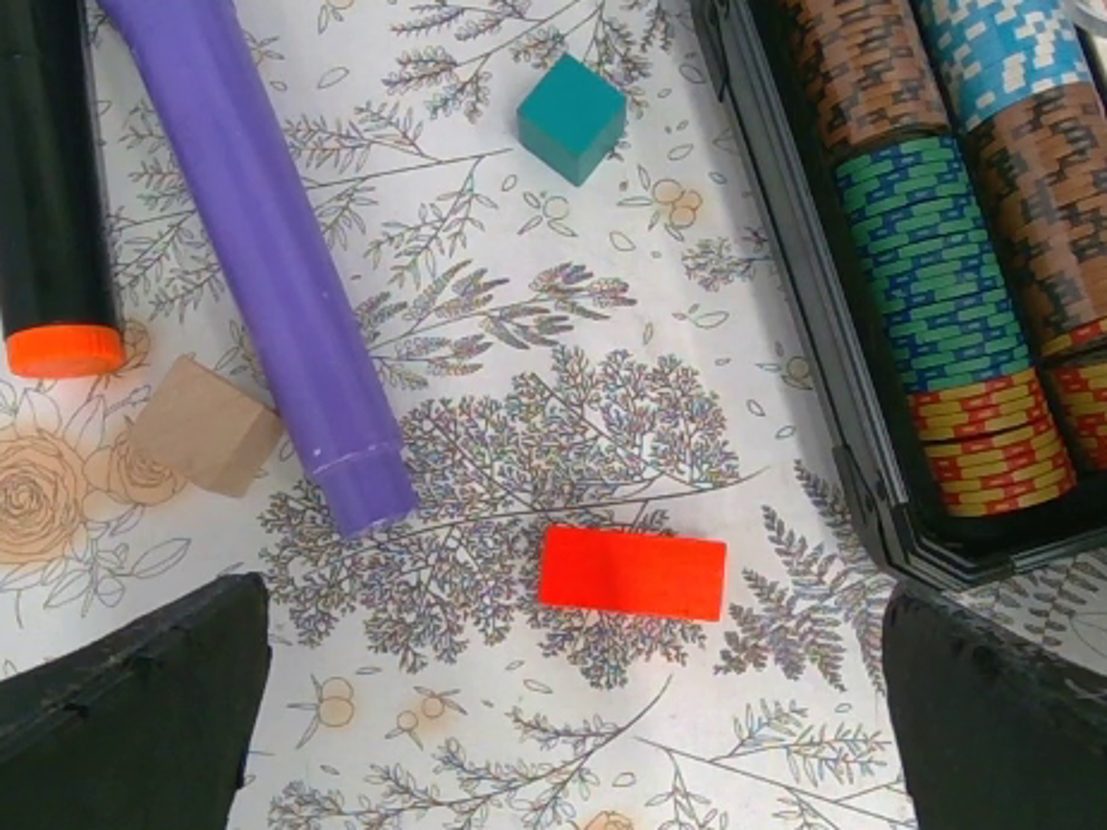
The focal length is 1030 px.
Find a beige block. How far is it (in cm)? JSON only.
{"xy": [206, 431], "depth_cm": 30.0}
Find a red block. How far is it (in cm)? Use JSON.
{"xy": [637, 575], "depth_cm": 30.9}
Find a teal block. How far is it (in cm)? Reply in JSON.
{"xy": [572, 111], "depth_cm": 31.6}
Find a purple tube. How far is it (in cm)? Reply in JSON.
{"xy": [221, 104], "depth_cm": 30.7}
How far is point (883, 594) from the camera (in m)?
0.324
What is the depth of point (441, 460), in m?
0.329
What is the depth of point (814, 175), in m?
0.299
